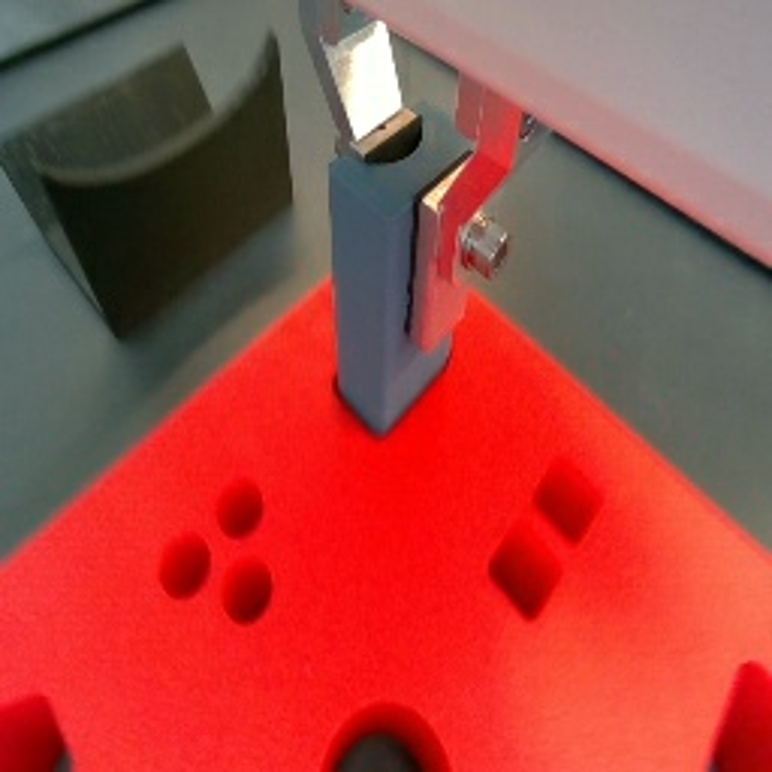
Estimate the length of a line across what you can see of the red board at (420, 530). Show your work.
Physical span ≈ 22.0 cm
Endpoints: (43, 530), (740, 530)
Span in pixels = 740 − 43 = 697 px
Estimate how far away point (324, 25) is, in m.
0.110
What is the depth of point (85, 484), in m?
0.204
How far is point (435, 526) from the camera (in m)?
0.149
